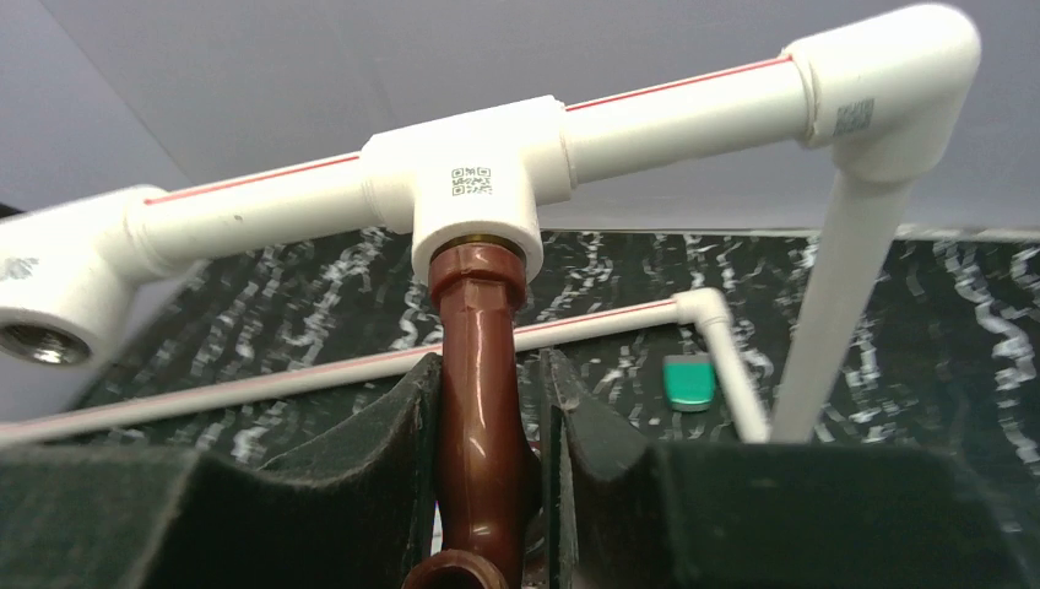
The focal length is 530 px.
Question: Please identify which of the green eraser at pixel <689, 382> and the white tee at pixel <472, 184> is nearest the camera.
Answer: The white tee.

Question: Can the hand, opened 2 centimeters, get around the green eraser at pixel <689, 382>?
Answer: No.

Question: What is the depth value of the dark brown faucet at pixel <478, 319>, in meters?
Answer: ~0.134 meters.

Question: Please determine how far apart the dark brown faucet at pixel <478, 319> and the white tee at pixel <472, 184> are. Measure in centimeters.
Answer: ~4.0 centimeters.

